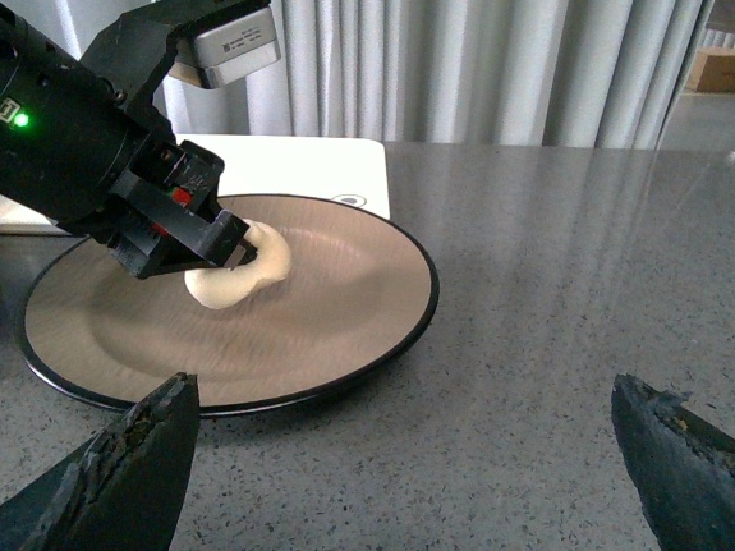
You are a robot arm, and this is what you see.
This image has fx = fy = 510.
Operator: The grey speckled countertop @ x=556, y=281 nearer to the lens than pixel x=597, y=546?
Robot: no
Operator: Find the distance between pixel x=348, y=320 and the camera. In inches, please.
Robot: Estimated at 11.4 in.
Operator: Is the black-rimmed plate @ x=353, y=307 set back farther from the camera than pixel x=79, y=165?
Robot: yes
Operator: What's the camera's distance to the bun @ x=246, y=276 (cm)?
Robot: That's 28.5 cm.
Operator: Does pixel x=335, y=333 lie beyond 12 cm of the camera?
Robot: yes
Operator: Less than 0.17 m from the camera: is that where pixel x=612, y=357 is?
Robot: no
